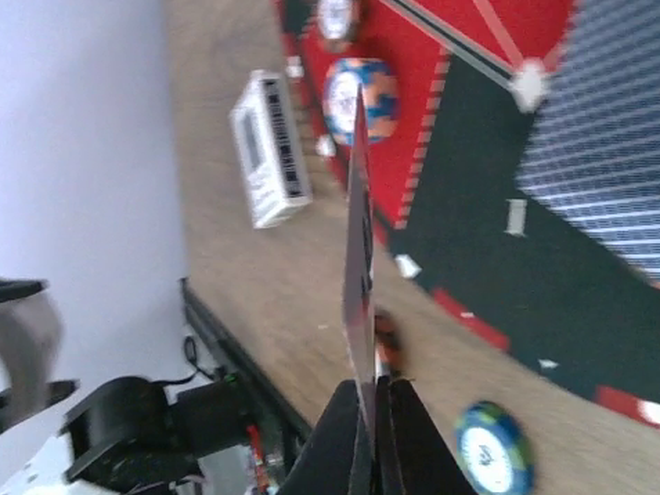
Which has the lower depth value, point x=415, y=309 or point x=89, y=321?
Answer:
Point x=415, y=309
Depth to point x=525, y=64, please. Answer in inches.
Answer:
Roughly 6.7 inches
How far off is point x=296, y=307 from whoever took this picture in inches?
Answer:
Roughly 15.8 inches
What's the depth to point x=313, y=304 in inches?
Answer:
Roughly 14.7 inches
Give an estimate of the distance between point x=313, y=304 and point x=89, y=321. Answer in inches.
Answer:
Roughly 19.5 inches
Tell me: point x=255, y=396 or point x=42, y=22, which is nearer the camera?
Answer:
Point x=255, y=396
Q: distance between point x=415, y=309 and point x=525, y=64 in inches?
Answer:
Roughly 5.0 inches
